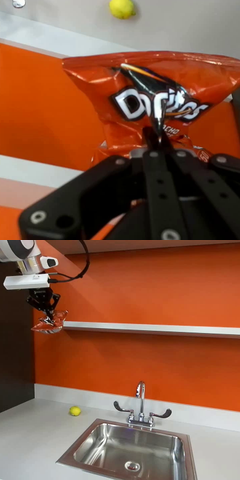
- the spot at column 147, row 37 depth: 65.0 centimeters
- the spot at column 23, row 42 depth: 59.7 centimeters
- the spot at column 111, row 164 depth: 11.7 centimeters
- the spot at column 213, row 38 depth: 63.1 centimeters
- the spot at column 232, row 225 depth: 7.5 centimeters
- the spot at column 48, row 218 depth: 8.4 centimeters
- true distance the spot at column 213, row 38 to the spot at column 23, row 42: 47.6 centimeters
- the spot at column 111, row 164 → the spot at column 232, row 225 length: 5.8 centimeters
